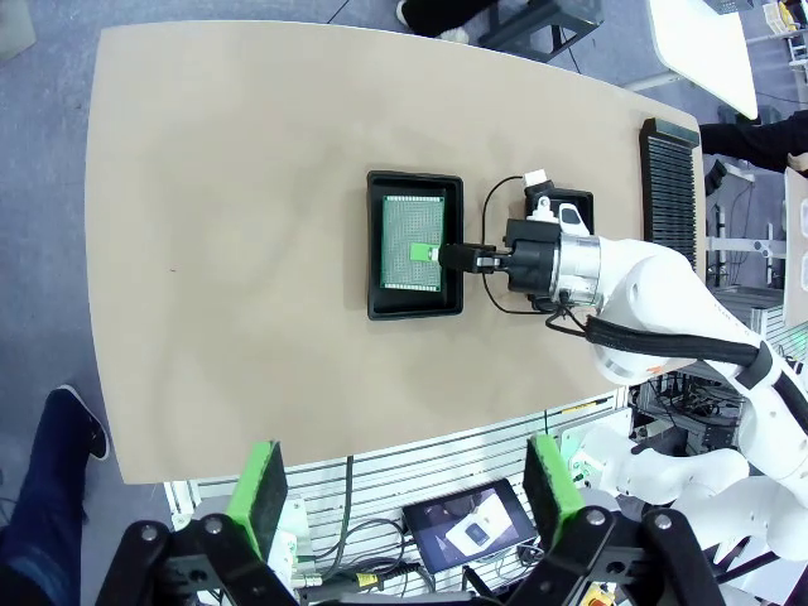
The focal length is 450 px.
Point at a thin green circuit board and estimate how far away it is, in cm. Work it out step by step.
Pixel: (410, 217)
Edge pixels: (410, 289), (413, 195)
Size in the image = √((413 − 410)² + (289 − 195)²) = 94 px
Actual size ≈ 12.7 cm
Distance from the camera = focal length × actual size ÷ size in the image = 450 × 12.7 ÷ 94 = 60.8 cm
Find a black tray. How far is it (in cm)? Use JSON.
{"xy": [388, 303], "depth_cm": 61.2}
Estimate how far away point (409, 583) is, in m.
0.863
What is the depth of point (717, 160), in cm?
242.5
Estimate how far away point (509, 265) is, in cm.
51.8
